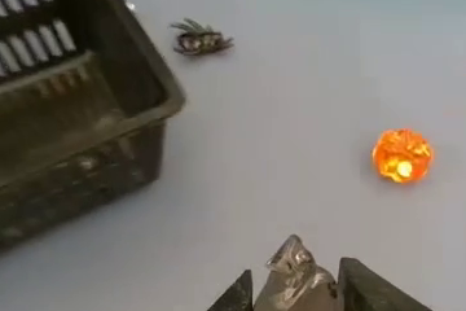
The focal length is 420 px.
Prompt: Give your best guess for how wide the orange translucent pumpkin bead is. (Unit: cm)
Response: 2.3 cm

Prompt: Camera distance of the black basket at (0,93), in cm?
Response: 19.7 cm

